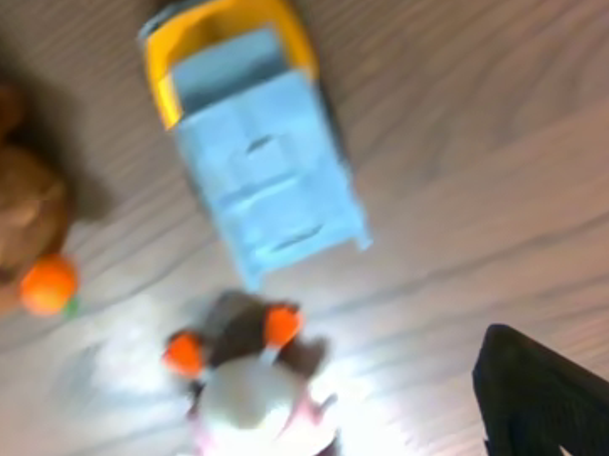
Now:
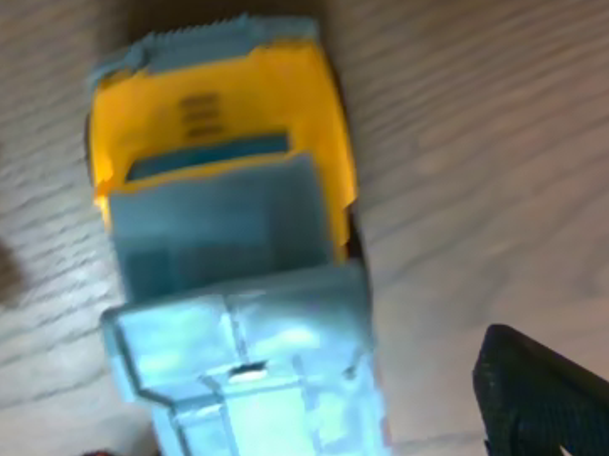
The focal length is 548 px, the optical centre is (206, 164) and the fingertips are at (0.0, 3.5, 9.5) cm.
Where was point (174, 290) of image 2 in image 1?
[210, 102]
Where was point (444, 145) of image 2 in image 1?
[379, 49]
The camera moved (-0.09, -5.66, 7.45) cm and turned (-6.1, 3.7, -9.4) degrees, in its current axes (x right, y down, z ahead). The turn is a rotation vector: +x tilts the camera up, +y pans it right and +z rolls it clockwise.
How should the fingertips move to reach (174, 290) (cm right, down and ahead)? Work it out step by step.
Match in image 1: (210, 102)
Lens distortion: small
Without the rotation = (210, 102) rotated by (6.1, -3.7, 9.4) degrees = (190, 41)
Shift in y = 41 − 290 = -249 px
Pixels from centre = 41 − 164 = -123 px
Depth = (focal length × move down − pixels from centre × move ahead) / shift = (548 × (-5.66) − (-123) × 7.45) / (-249) = (-3101.68 − (-916.35)) / (-249) = -2185.33 / (-249) = 8.8 cm
Right of the camera = (x − centre x) × depth / focal length = (174 − 206) × 8.8 / 548 = -0.5 cm
Down from the camera = (y − centre y) × depth / focal length = (290 − 164) × 8.8 / 548 = 2.0 cm
Offset = (right, down, depth) − fingertips = (-0.5, 2.0, 8.8) − (0.0, 3.5, 9.5) = (-0.5, -1.5, -0.7) cm
Between the fingers? maybe
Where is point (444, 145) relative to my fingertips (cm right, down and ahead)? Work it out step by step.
Match in image 1: (379, 49)
Lens distortion: small
Without the rotation = (379, 49) rotated by (6.1, -3.7, 9.4) degrees = (366, 17)
Shift in y = 17 − 145 = -128 px
Pixels from centre = 17 − 164 = -147 px
Depth = (focal length × move down − pixels from centre × move ahead) / shift = (548 × (-5.66) − (-147) × 7.45) / (-128) = (-3101.68 − (-1095.15)) / (-128) = -2006.53 / (-128) = 15.7 cm
Right of the camera = (x − centre x) × depth / focal length = (444 − 206) × 15.7 / 548 = 6.8 cm
Down from the camera = (y − centre y) × depth / focal length = (145 − 164) × 15.7 / 548 = -0.5 cm
Offset = (right, down, depth) − fingertips = (6.8, -0.5, 15.7) − (0.0, 3.5, 9.5) = (6.8, -4.0, 6.2) cm
Between the fingers? no
